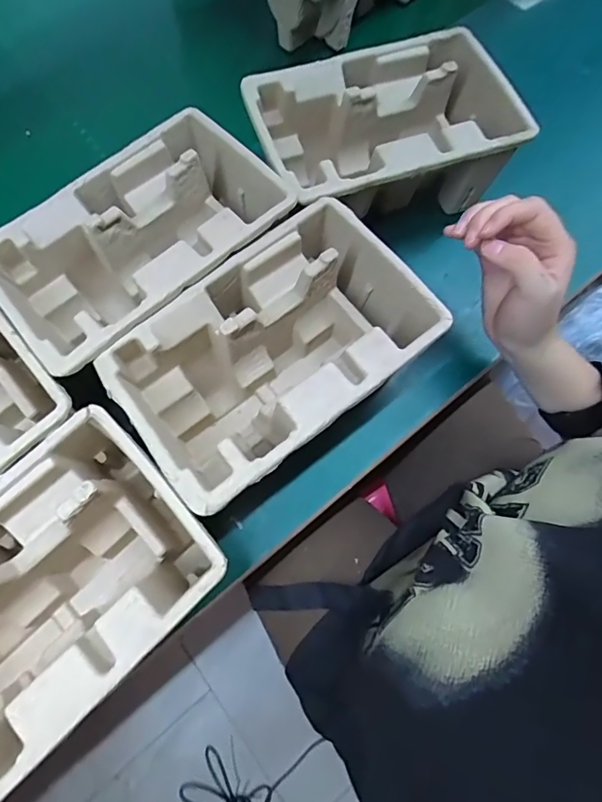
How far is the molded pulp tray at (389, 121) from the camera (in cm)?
44.6
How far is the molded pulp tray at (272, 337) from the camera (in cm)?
38.8
